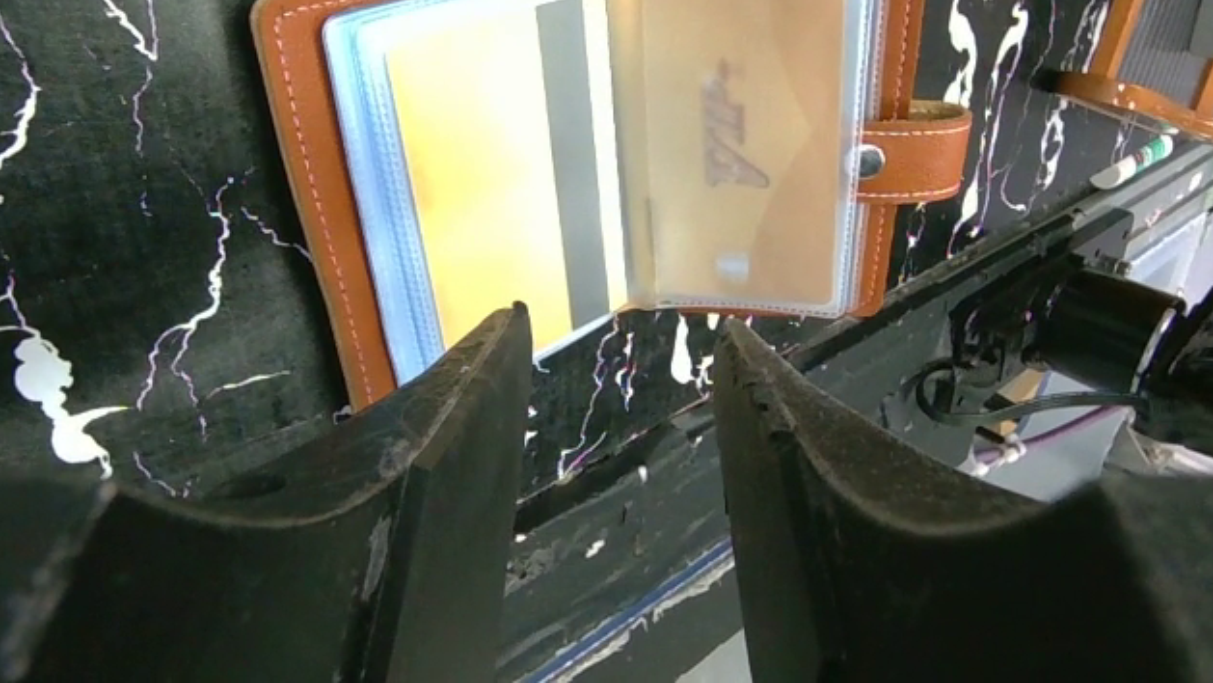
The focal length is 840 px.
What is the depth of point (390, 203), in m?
0.172
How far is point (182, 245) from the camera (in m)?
0.158
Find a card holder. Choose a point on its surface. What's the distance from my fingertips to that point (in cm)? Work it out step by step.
Where the fingertips would meet: pixel (615, 327), depth ≈ 14.9 cm
Card holder: pixel (600, 128), depth ≈ 20.1 cm
Ahead = object depth - fingertip depth = 20.1 - 14.9 = 5.2 cm
Right of the fingertips ≈ -0.4 cm
Down from the fingertips ≈ -4.2 cm
Distance = √(ahead² + right² + down²) = √(5.2² + (-0.4)² + (-4.2)²) = 6.7 cm
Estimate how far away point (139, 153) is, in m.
0.148
